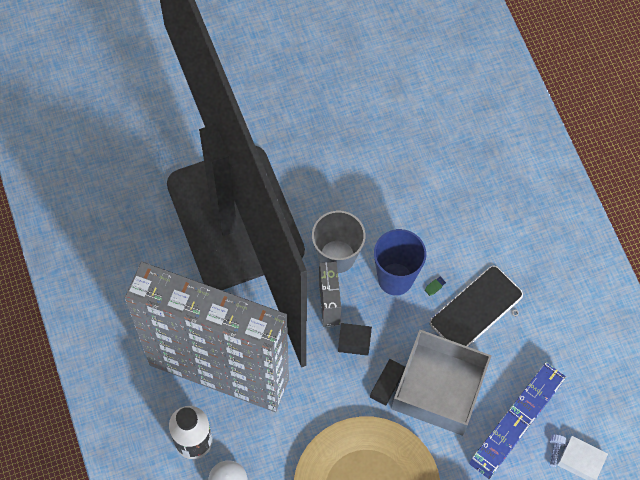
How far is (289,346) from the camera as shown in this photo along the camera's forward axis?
6.700ft

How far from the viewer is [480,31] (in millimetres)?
2261

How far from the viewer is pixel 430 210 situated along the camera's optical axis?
6.996 ft

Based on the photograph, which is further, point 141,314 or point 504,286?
point 504,286

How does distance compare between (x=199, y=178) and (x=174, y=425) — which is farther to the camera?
(x=199, y=178)

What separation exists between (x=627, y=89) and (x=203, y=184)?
123.9 cm

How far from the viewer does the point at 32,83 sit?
221.3 centimetres

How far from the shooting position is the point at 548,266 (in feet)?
6.882

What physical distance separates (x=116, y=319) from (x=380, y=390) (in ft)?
1.392

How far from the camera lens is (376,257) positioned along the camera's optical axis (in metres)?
1.996

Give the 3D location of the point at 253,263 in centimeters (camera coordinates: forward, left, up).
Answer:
(208.3, 10.5, -3.7)

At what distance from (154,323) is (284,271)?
219mm

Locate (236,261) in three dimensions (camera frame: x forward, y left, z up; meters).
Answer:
(2.084, 0.131, -0.034)

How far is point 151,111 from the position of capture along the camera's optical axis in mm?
2195

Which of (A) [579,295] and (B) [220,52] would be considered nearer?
(A) [579,295]

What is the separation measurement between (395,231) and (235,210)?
0.910 feet

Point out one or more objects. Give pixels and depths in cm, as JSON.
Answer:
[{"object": "box", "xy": [210, 336], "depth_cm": 176.2}, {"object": "bin", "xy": [441, 382], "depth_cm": 202.0}]

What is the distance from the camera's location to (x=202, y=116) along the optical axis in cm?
203.3
